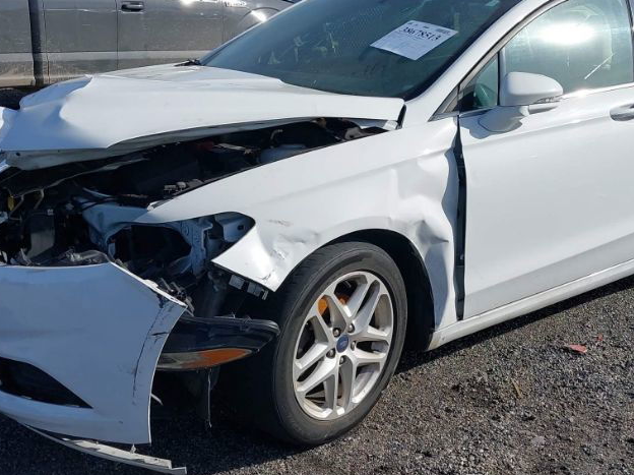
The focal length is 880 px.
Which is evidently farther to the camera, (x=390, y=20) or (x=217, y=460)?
(x=390, y=20)

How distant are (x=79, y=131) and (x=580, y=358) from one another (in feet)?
7.94

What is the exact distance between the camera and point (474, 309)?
3.61 meters

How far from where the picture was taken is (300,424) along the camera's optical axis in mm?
3110

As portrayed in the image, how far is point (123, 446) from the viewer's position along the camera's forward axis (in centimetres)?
303

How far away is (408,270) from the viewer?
3.40m

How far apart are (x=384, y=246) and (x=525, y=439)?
91cm

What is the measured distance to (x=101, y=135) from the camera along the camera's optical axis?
116 inches

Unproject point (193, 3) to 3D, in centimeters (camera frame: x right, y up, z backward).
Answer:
(-122, 232, -868)

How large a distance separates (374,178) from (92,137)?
0.98 m

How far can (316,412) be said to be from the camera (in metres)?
3.19

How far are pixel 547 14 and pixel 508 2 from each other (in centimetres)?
19

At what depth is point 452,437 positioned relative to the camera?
11.0ft

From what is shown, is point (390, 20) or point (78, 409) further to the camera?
point (390, 20)

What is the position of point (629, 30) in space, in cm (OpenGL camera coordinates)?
(152, 101, -414)

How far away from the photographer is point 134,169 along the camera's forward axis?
10.8 feet

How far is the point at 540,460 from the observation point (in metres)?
3.19

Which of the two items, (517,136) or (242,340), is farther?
(517,136)

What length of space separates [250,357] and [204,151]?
91cm

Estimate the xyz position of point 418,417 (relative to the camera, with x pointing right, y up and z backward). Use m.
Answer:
(0.40, -0.71, -3.49)
